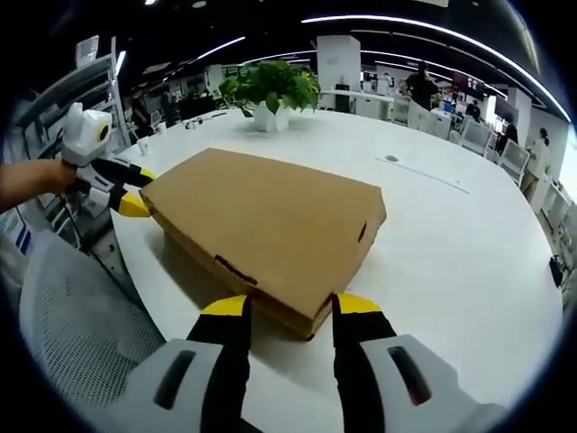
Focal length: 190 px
- How far from the camera would you say the surface at column 444, row 145 is?
- Approx. 614 millimetres
- Is the surface at column 247, row 233 located more distant from the camera compared to the surface at column 364, row 283?
- No
- Is the camera more than 40 millimetres away from the surface at column 235, row 311?
- Yes
- I want to know how far the surface at column 389, row 217 is from the camera.
- Approx. 281 millimetres
- The surface at column 317, row 71 is how far from the camera?
- Approx. 4434 millimetres
- camera to the surface at column 169, row 239 distance pls
- Approx. 269 millimetres
